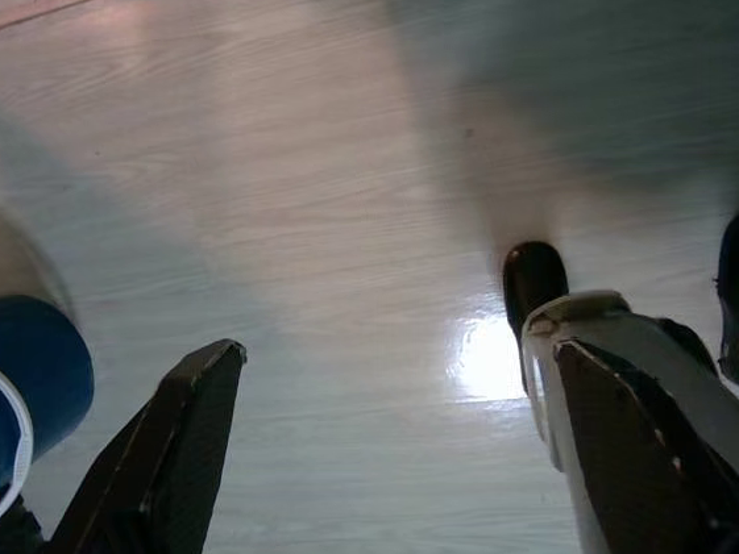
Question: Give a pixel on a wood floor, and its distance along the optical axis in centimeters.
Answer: (332, 223), 61.3 cm

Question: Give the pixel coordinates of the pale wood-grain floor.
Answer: (268, 158)

